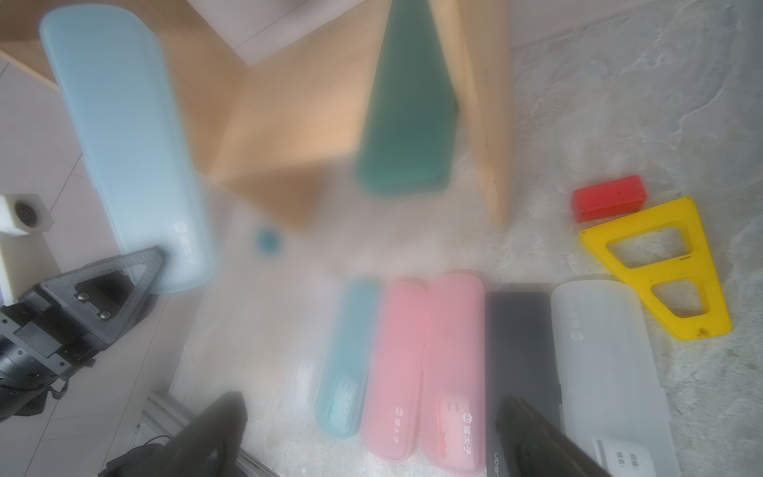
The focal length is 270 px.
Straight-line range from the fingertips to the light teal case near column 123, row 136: 11.5 inches.
